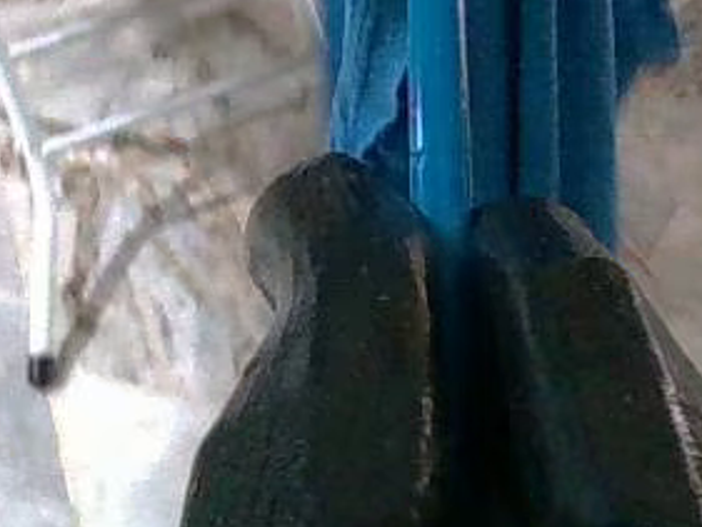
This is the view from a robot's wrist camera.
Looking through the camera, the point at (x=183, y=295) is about 1.076 metres away.
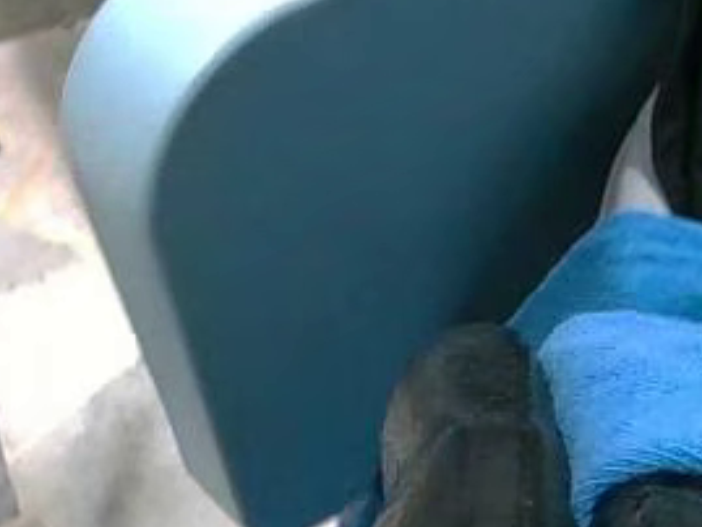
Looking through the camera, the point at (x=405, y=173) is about 0.264 metres away.
